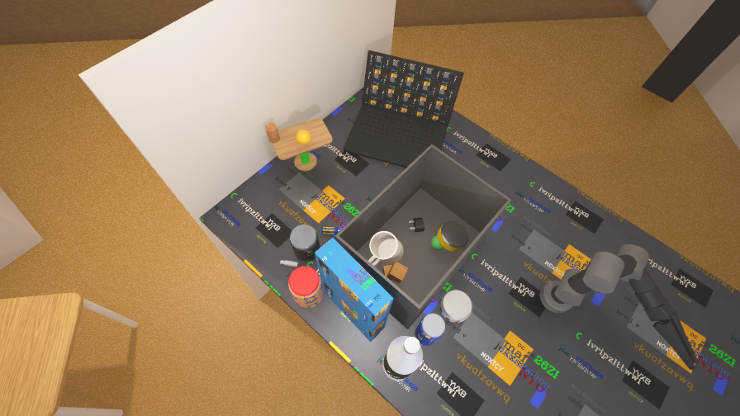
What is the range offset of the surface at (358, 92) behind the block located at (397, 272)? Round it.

It's 41 centimeters farther away.

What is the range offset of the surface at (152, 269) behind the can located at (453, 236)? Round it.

It's 92 centimeters farther away.

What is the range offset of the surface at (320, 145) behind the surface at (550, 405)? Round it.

It's 20 centimeters farther away.

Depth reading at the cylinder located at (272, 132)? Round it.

113 centimeters.

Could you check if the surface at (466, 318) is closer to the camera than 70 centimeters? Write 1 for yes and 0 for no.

0

